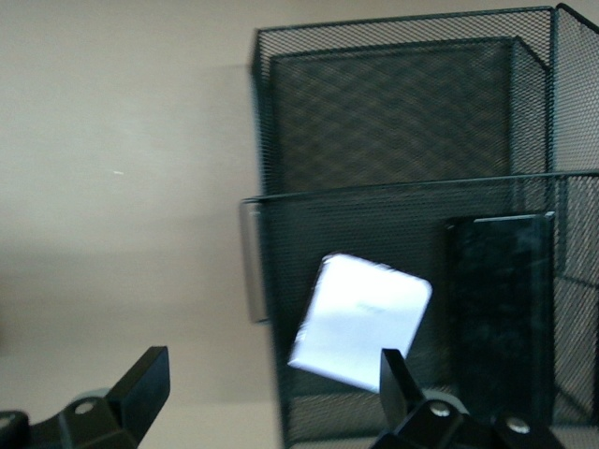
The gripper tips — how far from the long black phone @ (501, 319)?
about 17.1 cm

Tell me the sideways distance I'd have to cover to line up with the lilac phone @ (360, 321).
5.2 cm right

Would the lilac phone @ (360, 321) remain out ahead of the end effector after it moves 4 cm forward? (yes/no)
yes

